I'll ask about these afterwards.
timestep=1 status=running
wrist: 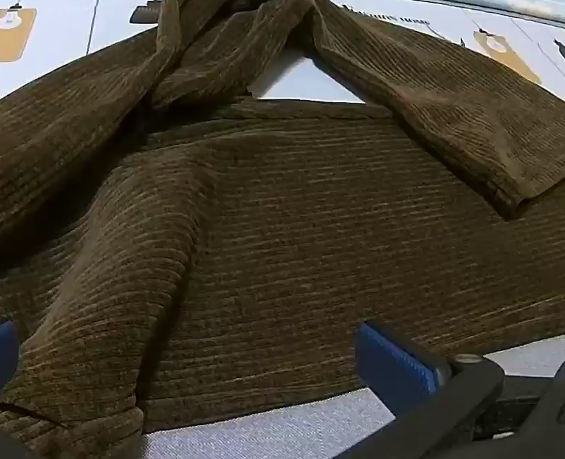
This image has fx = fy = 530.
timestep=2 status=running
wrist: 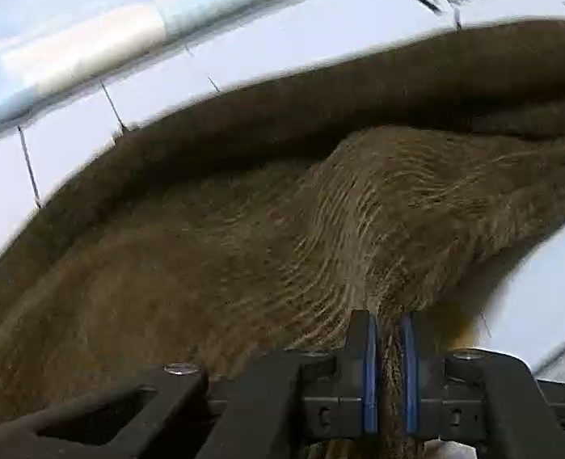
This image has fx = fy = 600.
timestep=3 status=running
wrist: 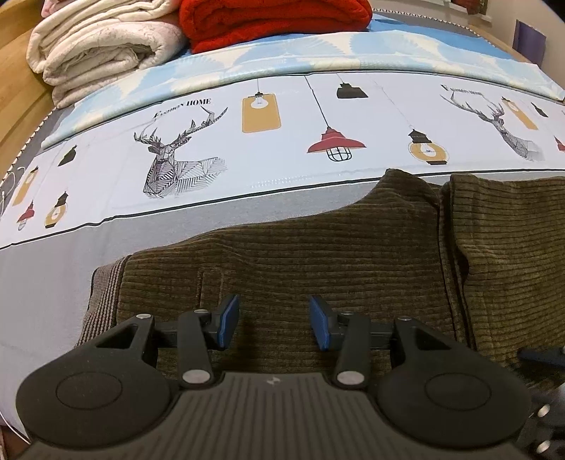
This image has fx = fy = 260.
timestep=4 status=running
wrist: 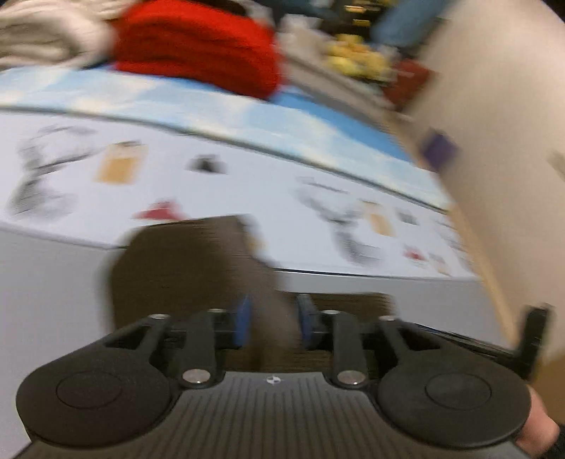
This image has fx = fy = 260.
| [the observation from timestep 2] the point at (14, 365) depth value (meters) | 0.241 |
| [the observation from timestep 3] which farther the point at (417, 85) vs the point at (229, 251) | point at (417, 85) |
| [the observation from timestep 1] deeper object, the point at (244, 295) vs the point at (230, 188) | point at (230, 188) |
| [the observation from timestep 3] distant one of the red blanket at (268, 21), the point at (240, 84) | red blanket at (268, 21) |
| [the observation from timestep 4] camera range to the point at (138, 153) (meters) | 0.433 |
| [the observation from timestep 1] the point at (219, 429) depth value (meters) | 0.256 |
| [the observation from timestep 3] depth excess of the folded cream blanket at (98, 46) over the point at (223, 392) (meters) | 0.443 |
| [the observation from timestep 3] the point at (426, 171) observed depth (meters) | 0.291 |
